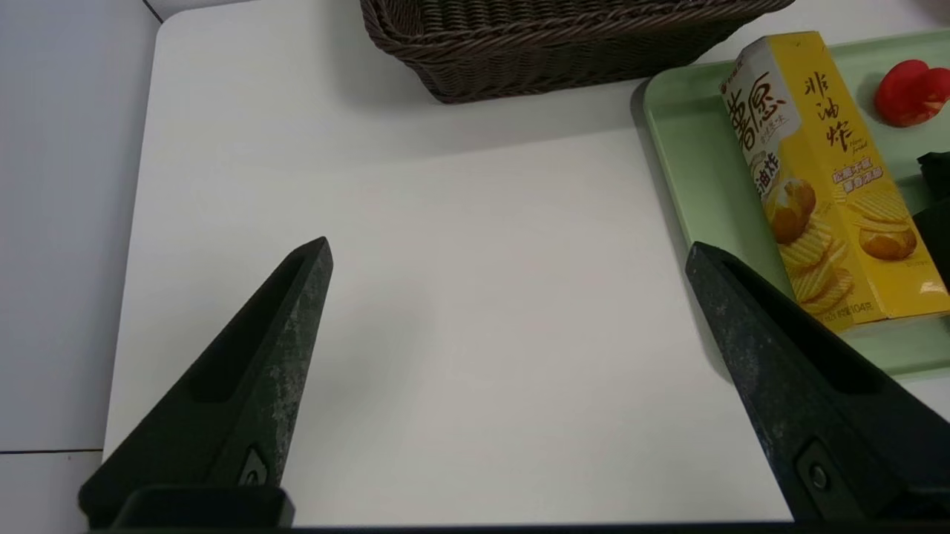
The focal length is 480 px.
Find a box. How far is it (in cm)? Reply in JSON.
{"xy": [856, 258], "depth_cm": 27.8}
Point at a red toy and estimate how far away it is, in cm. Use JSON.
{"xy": [911, 97], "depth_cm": 35.6}
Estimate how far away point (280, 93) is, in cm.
42.7
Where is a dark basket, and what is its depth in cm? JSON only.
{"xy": [490, 49], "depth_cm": 30.8}
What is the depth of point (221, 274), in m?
0.366
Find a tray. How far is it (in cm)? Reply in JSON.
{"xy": [905, 347], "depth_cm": 31.7}
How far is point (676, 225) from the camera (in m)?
0.360
